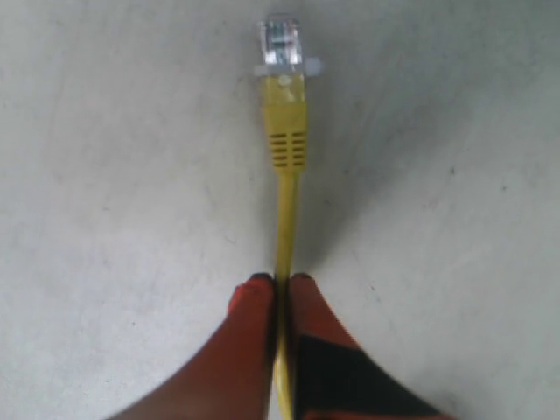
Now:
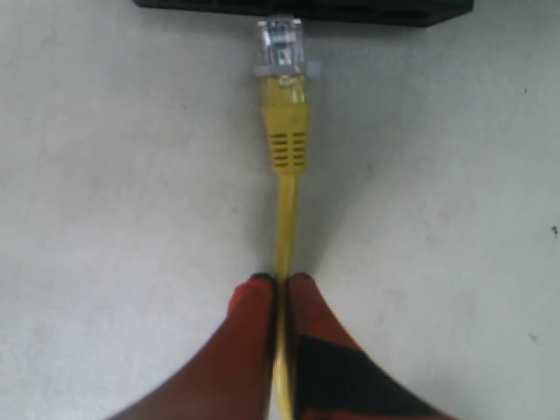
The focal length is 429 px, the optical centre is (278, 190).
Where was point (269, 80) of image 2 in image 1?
moved
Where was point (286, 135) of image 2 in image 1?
moved
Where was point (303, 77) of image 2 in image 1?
moved
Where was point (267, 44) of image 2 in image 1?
moved
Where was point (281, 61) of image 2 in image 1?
moved
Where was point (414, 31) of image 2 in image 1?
out of view
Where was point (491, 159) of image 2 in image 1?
out of view
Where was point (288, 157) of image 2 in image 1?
moved
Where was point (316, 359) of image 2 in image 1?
on the gripper
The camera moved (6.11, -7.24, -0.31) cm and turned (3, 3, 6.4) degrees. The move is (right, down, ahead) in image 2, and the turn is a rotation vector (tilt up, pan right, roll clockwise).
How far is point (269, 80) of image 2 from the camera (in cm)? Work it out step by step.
Match in image 1: it moved, so can't triangulate
Estimated depth ≈ 10.8 cm
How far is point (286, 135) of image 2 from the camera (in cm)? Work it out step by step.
Match in image 1: it moved, so can't triangulate
Estimated depth ≈ 11.2 cm
